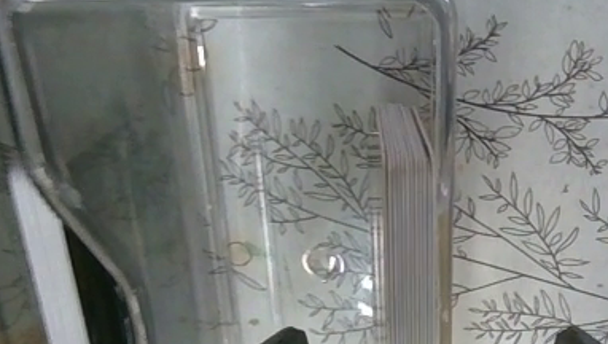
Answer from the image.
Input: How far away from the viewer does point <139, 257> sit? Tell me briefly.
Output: Around 19.6cm.
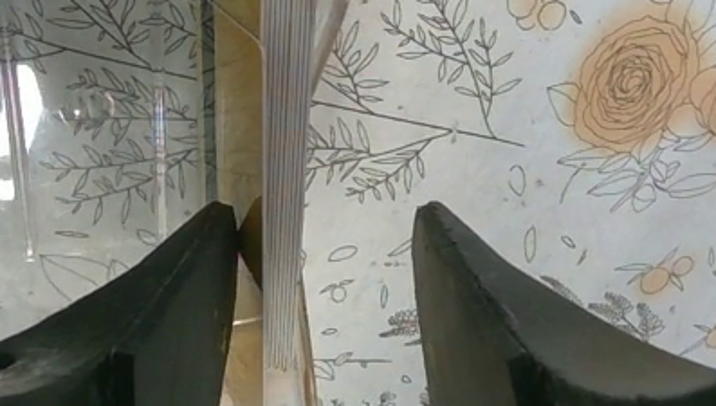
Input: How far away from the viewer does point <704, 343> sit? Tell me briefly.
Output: Around 29.8cm.
